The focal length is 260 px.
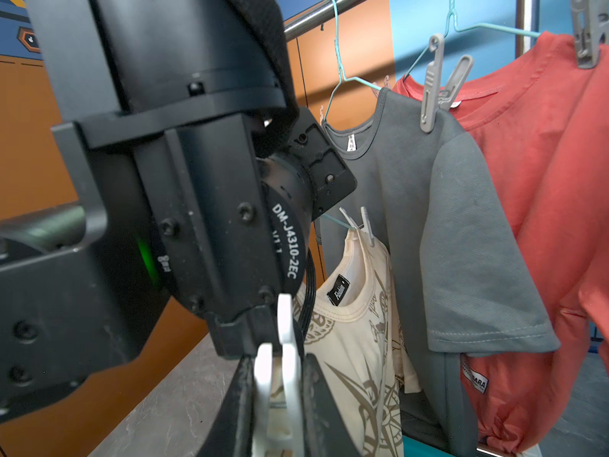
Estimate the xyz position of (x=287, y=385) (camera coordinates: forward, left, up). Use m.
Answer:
(0.083, 0.006, -0.047)

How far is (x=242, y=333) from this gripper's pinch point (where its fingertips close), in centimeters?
1.9

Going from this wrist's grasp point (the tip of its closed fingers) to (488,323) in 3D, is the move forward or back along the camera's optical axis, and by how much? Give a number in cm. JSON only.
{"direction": "forward", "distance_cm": 12.9}

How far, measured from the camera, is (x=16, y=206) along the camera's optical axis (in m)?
0.437

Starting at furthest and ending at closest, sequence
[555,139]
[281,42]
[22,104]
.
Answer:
[22,104] → [555,139] → [281,42]

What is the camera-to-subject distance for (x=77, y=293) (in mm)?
64

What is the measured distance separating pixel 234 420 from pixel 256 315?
0.032m

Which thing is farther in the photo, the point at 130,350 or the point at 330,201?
the point at 330,201

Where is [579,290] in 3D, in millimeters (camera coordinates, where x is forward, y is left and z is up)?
(256, -242, -51)

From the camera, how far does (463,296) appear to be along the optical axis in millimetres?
237

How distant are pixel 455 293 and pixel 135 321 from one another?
24.8cm

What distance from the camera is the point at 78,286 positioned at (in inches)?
2.51

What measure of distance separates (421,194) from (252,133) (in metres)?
0.246

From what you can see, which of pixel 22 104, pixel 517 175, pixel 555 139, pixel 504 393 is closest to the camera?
pixel 555 139

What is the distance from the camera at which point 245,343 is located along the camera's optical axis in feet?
0.308

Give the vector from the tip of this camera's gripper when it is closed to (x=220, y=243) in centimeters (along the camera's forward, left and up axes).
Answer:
(-1.0, 2.0, 4.4)

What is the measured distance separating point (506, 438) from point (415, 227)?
345 millimetres

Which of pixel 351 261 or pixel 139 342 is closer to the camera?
pixel 139 342

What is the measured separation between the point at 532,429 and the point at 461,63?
0.431 meters

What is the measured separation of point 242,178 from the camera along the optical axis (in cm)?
8.1

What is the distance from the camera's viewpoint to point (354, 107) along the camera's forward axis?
0.613m

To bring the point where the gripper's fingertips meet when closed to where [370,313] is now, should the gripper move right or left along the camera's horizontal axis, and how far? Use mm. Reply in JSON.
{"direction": "right", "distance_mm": 65}

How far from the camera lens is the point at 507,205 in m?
0.304

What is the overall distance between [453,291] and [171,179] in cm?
24.5

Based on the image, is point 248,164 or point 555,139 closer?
point 248,164

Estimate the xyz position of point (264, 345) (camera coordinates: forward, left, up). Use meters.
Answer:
(0.094, 0.015, -0.040)

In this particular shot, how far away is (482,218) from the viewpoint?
0.729ft
